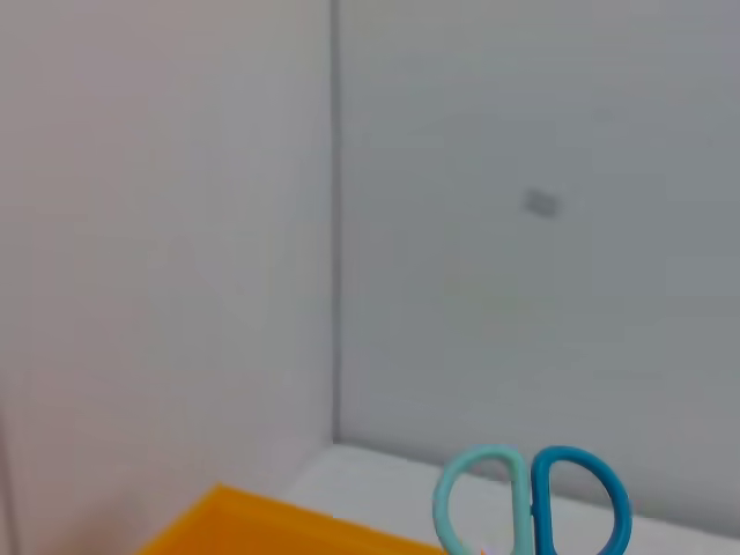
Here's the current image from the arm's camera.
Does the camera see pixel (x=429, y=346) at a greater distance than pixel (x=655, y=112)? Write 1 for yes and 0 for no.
1
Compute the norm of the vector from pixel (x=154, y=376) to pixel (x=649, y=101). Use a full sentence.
The vector from pixel (x=154, y=376) to pixel (x=649, y=101) has a length of 431 millimeters.
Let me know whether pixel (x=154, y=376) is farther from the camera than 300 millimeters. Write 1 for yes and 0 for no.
1
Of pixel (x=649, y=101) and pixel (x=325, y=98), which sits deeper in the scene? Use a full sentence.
Given pixel (x=649, y=101) and pixel (x=325, y=98), the farther one from the lens is pixel (x=325, y=98).
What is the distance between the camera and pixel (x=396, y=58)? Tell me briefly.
Looking through the camera, pixel (x=396, y=58) is about 640 millimeters away.
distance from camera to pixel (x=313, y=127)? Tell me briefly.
Judging by eye, pixel (x=313, y=127) is 645 millimeters from the camera.
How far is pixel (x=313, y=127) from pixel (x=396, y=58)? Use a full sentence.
Measured point to point, pixel (x=313, y=127) and pixel (x=396, y=58) are 97 millimeters apart.
